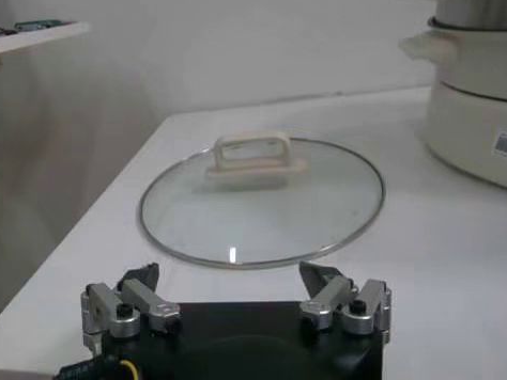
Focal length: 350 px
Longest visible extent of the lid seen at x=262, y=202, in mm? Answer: Around 276 millimetres, longest side.
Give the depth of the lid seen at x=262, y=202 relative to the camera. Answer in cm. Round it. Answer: The camera is 39 centimetres from the lid seen at x=262, y=202.
